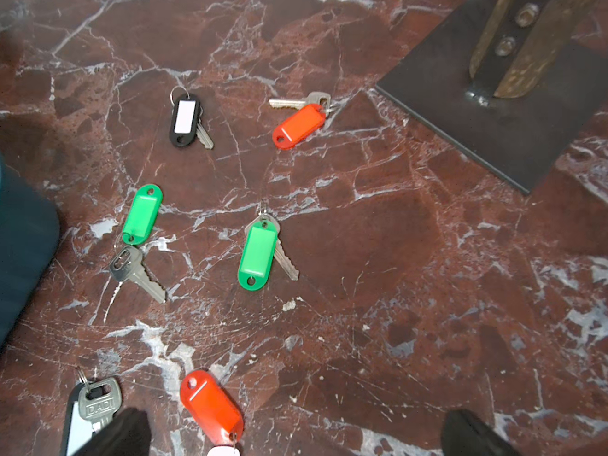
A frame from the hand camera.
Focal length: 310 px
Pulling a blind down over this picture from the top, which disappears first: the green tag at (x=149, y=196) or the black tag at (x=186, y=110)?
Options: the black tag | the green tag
the black tag
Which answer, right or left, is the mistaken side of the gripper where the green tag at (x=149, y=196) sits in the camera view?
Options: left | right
right
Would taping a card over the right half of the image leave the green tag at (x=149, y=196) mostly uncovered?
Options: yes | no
yes
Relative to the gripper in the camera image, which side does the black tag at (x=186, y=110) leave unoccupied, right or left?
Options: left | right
right
